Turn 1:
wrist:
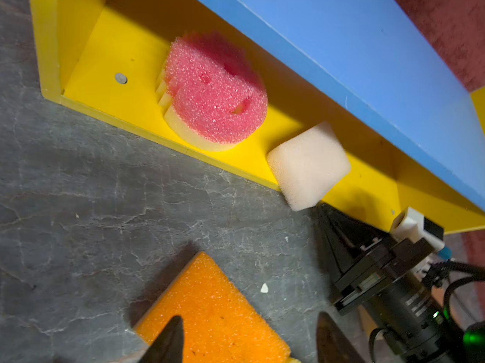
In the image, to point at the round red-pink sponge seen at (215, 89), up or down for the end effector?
In the picture, up.
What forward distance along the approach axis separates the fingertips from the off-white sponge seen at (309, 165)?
Roughly 19.8cm.
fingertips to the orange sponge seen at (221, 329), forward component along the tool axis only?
6.3cm.
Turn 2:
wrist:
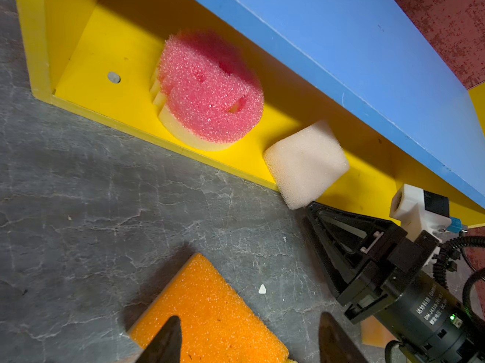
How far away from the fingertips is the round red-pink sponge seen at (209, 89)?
The fingertips are 17.8cm from the round red-pink sponge seen at (209, 89).
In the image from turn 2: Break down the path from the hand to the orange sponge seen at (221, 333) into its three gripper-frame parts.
Move 2.1cm left, 9.0cm down and 6.0cm forward.
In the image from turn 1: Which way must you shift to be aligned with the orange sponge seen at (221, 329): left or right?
The answer is left.
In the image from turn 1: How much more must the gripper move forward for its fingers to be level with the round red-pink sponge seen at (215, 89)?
About 17.0cm.
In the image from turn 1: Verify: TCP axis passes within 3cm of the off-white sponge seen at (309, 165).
No
